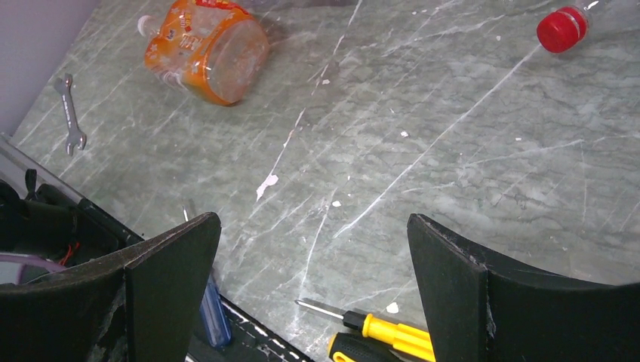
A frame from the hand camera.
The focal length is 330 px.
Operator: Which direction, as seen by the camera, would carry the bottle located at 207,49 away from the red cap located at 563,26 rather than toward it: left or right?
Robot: left
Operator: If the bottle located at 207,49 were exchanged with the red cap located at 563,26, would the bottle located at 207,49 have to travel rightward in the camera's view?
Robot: yes
